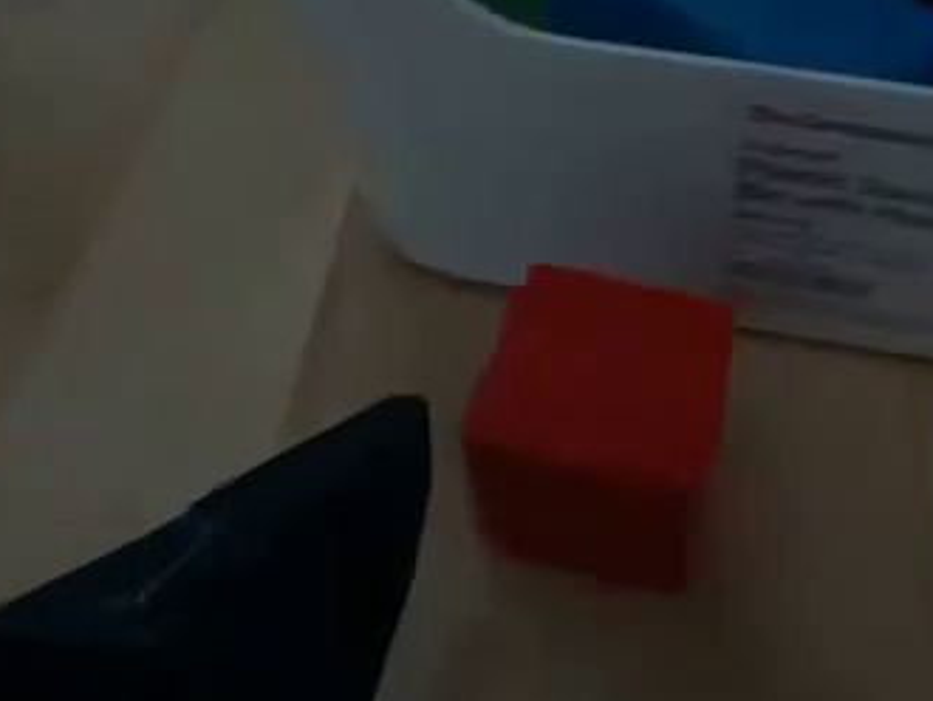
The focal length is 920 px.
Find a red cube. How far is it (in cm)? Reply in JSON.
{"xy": [597, 416], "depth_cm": 11.3}
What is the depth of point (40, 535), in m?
0.132
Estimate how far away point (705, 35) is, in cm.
13.4
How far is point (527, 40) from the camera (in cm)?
11.5
